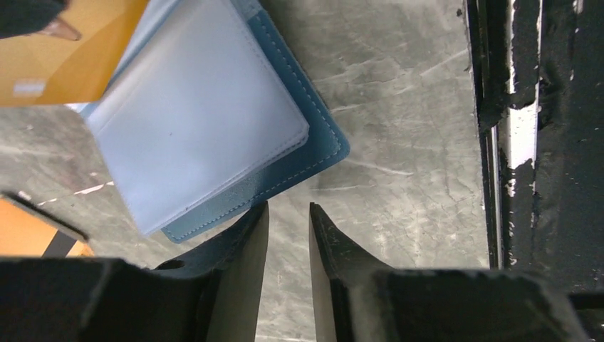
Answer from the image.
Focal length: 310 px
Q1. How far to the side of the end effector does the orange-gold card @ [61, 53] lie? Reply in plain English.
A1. The left-right offset of the orange-gold card @ [61, 53] with respect to the end effector is 7.5cm to the left.

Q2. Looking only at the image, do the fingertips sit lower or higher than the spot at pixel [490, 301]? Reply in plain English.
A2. The fingertips are higher in the image.

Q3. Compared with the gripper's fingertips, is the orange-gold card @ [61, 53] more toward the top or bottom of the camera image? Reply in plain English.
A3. The orange-gold card @ [61, 53] is nearer the top of the camera image than the gripper's fingertips.

